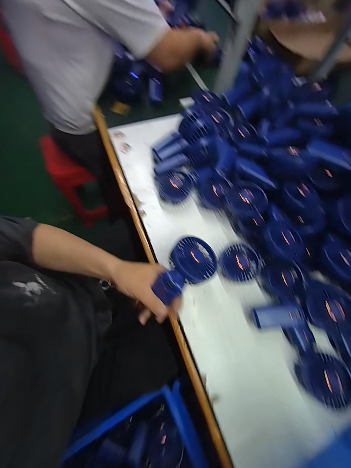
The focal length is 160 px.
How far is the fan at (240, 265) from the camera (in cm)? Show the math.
Edge pixels: (218, 262), (261, 262)
Actual size ≈ 9.5 cm
Size in the image = 261 − 218 = 43 px
Depth = focal length × actual size ÷ size in the image = 160 × 9.5 ÷ 43 = 35.3 cm
